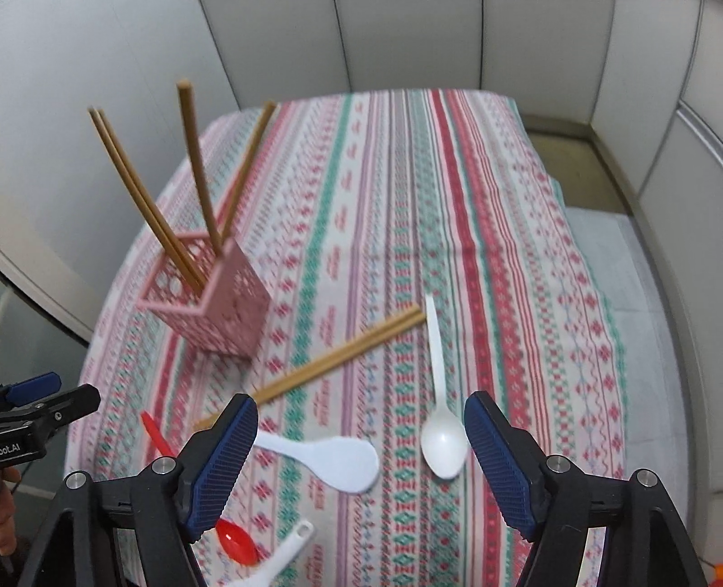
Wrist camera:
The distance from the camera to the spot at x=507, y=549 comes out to 0.178 m.
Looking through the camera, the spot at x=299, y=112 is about 0.506 m away.
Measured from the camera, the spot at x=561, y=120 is 0.773 m away.
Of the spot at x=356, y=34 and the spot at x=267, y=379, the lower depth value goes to the spot at x=267, y=379.
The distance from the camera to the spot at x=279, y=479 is 0.231 m.
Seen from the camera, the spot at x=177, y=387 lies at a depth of 0.278 m.
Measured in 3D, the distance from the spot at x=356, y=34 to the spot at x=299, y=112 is 0.431 m.
